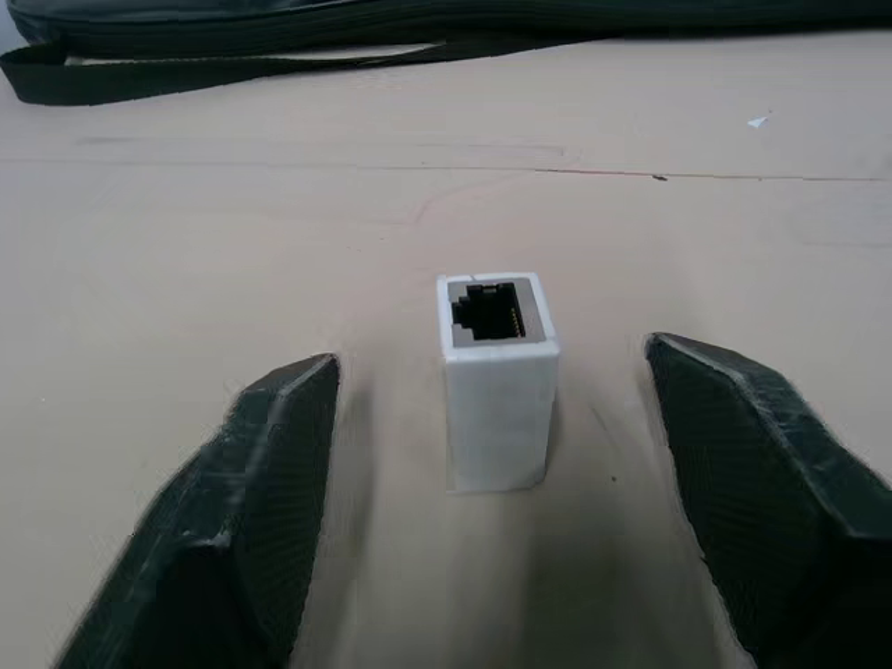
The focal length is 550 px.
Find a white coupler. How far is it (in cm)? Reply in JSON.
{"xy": [498, 377], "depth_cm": 7.9}
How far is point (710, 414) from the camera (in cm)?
7.9
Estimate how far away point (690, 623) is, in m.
0.078
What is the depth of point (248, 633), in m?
0.062
